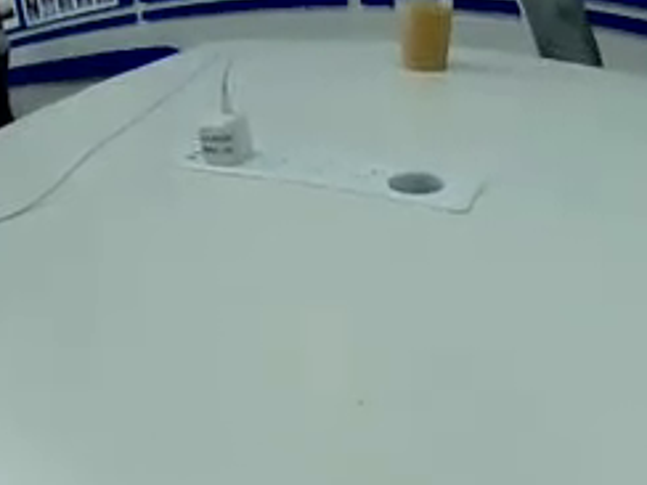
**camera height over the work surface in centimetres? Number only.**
17.2

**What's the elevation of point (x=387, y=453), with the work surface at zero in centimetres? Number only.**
0.0

